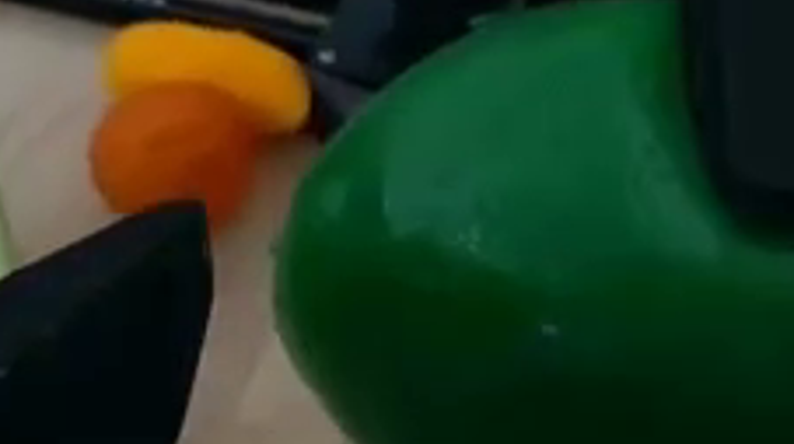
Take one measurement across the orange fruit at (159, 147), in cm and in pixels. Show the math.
True span ≈ 7.3 cm
Opposite edges: (96, 136), (254, 164)
Span in pixels = √((254 - 96)² + (164 - 136)²) = 160 px
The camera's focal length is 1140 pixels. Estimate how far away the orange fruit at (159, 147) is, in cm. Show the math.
Distance = focal length × true span / span in pixels = 1140 × 7.3 / 160 = 52.0 cm
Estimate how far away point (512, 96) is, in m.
0.116
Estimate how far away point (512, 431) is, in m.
0.110
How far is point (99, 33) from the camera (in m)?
0.658
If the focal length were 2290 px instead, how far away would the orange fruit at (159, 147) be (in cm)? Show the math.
Distance = focal length × true span / span in pixels = 2290 × 7.3 / 160 = 104.5 cm
